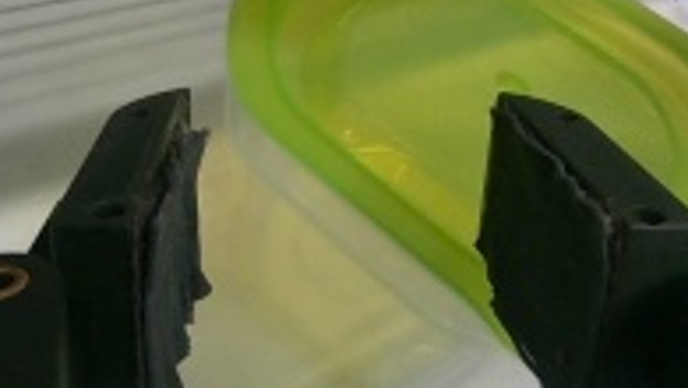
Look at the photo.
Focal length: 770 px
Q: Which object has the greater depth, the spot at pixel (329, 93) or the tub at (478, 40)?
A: The tub at (478, 40)
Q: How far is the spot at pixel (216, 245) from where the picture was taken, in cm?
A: 17.3 cm
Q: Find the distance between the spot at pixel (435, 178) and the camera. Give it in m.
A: 0.134 m
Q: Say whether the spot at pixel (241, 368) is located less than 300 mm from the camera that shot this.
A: Yep
